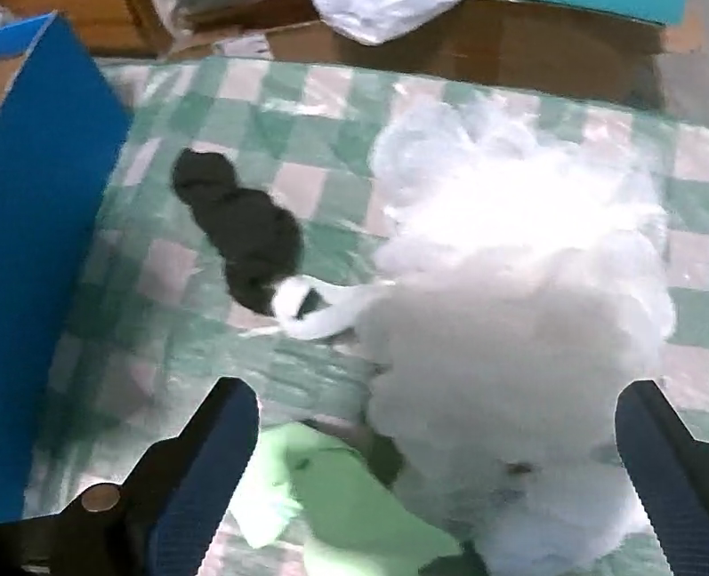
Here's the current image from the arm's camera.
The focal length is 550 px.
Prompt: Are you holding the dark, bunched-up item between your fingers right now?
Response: No, it's lying on the tablecloth.

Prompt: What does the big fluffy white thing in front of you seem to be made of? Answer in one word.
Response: Mesh

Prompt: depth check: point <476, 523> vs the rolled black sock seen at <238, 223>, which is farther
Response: The rolled black sock seen at <238, 223>.

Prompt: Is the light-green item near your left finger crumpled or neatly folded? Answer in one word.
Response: Crumpled

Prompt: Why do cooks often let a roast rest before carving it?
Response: Resting helps the meat keep more of its juices when it is cut.

